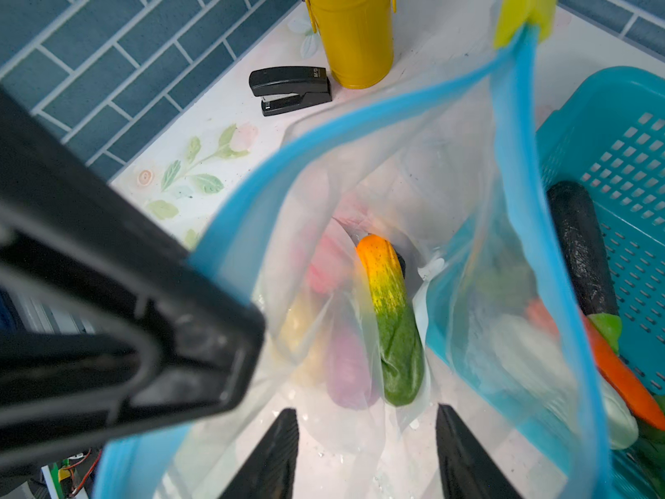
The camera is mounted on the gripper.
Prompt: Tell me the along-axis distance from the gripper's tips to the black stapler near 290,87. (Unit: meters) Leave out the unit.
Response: 0.368

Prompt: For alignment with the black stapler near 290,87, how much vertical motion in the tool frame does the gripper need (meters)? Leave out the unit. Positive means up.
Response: +0.112

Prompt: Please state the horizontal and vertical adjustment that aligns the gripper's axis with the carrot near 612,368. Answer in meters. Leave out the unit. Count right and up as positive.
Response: +0.218, -0.099

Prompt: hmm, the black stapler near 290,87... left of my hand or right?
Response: left

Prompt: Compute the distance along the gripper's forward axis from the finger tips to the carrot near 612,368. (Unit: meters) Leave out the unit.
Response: 0.115

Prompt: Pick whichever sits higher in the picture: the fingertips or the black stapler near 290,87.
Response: the black stapler near 290,87

